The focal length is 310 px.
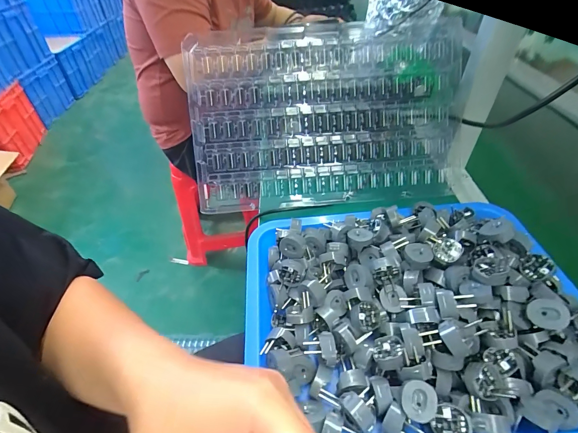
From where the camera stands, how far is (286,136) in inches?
17.55

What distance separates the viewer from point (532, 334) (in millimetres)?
273

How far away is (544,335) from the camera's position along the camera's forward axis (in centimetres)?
27.1

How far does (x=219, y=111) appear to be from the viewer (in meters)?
0.441

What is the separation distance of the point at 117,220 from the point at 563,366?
1.638 metres

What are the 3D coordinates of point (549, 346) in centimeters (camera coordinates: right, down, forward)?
(22.3, 11.1, 26.6)

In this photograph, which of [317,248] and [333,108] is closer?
[317,248]

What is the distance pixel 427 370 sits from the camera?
0.848 feet

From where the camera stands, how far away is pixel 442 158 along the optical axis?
0.456 m

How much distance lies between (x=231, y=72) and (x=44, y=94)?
2561 millimetres

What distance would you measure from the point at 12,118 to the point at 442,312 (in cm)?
262.2

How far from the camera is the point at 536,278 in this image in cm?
30.3

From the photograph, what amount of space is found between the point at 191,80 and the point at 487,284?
43.3 centimetres

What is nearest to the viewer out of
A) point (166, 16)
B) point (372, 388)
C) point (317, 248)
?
point (372, 388)

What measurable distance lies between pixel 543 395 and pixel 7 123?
2673 millimetres

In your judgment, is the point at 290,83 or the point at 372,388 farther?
the point at 290,83

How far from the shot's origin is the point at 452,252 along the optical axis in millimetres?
315

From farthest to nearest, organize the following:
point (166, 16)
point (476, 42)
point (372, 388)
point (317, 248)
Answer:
point (166, 16), point (476, 42), point (317, 248), point (372, 388)

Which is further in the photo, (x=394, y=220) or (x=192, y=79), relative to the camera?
(x=192, y=79)

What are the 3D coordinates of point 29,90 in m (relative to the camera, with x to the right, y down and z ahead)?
(-1.785, -0.870, 2.142)

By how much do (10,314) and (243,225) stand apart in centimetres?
118.5

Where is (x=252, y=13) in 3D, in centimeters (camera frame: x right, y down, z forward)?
(-12.4, -68.0, 104.4)

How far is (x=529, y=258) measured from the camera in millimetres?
312
